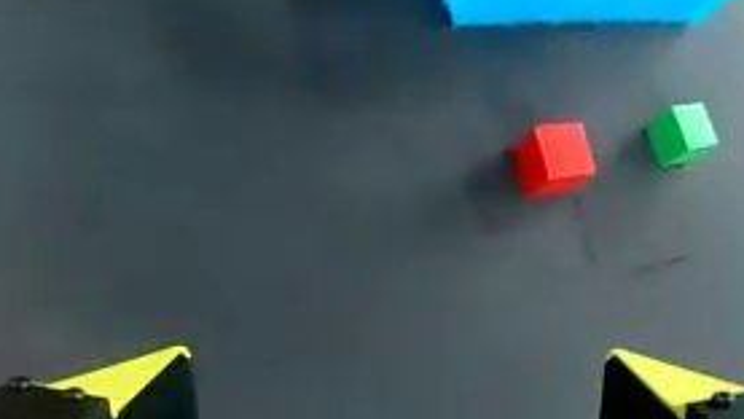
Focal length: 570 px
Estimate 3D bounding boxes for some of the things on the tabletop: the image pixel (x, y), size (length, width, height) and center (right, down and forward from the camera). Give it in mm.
- red cube: [554, 159], [34, 33, 29], [96, -23, 292] mm
- green cube: [680, 135], [33, 32, 30], [191, -40, 314] mm

